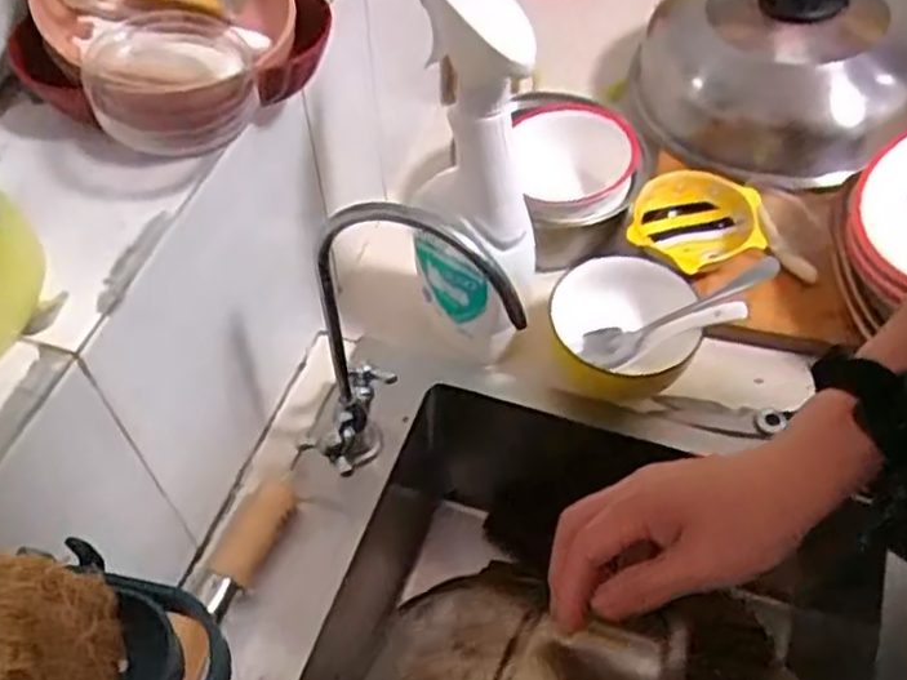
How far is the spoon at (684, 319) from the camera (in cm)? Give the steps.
Edge pixels: (579, 354), (779, 268)
Actual size parallel to the image plane ≈ 16.5 cm
Size in pixels = √((779 − 579)² + (354 − 268)²) = 218 px
Focal length ≈ 850 px
Distance = focal length × actual size / size in pixels = 850 × 16.5 / 218 = 64.3 cm
